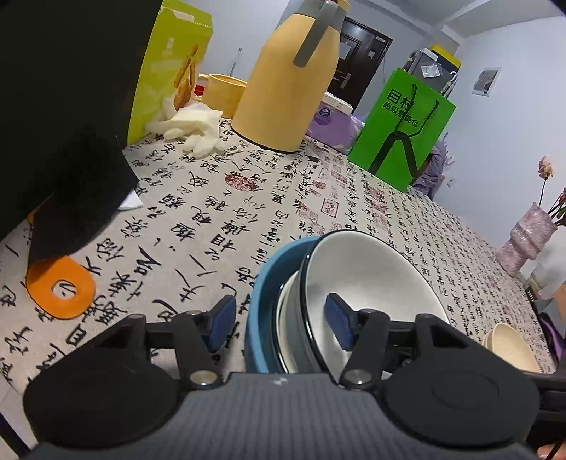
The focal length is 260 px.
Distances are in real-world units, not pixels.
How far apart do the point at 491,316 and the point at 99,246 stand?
1.873 ft

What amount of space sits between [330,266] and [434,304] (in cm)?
7.3

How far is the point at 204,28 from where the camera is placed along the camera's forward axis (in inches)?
12.44

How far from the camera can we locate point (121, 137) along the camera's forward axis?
0.842ft

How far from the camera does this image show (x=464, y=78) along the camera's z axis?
2.004 metres

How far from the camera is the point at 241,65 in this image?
231.8cm

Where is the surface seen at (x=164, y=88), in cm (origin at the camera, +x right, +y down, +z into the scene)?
(-16.3, -20.5, 30.1)

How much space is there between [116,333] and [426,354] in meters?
0.101

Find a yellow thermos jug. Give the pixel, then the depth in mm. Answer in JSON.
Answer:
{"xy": [290, 81], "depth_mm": 374}

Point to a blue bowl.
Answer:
[264, 301]

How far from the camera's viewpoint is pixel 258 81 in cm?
39.2

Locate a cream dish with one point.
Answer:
(509, 345)

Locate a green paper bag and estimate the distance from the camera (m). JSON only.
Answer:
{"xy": [403, 131], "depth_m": 0.546}

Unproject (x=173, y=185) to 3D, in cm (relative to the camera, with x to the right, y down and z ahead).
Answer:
(-11.6, -5.3, 26.4)

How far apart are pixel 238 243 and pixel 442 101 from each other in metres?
0.581

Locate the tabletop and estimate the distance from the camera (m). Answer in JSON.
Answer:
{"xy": [248, 198], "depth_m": 0.303}

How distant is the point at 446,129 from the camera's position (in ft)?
7.098

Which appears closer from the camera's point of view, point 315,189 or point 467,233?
point 315,189

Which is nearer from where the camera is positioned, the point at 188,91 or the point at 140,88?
the point at 140,88

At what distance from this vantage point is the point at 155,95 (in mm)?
288

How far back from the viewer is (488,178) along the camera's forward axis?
1.332 metres

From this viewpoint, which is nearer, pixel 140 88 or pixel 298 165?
pixel 140 88
